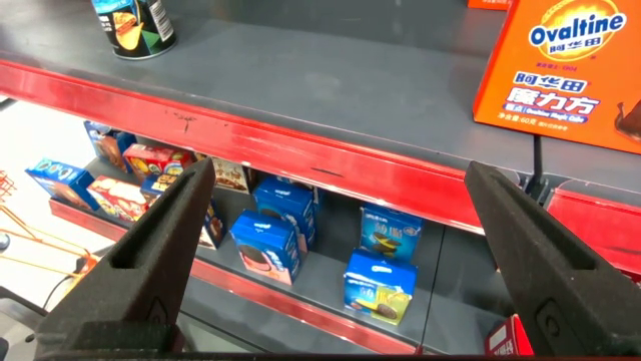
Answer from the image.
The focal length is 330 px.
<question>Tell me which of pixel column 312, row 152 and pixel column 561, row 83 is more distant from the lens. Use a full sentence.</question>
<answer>Between pixel column 312, row 152 and pixel column 561, row 83, the object deeper in the scene is pixel column 312, row 152.</answer>
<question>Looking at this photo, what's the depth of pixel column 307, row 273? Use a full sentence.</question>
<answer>The estimated depth of pixel column 307, row 273 from the camera is 61.3 cm.</answer>
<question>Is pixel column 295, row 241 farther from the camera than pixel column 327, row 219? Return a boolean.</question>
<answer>False</answer>
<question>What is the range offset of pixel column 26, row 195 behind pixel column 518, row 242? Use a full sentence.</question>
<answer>The additional distance from the camera to pixel column 26, row 195, beyond pixel column 518, row 242, is 76.0 cm.</answer>
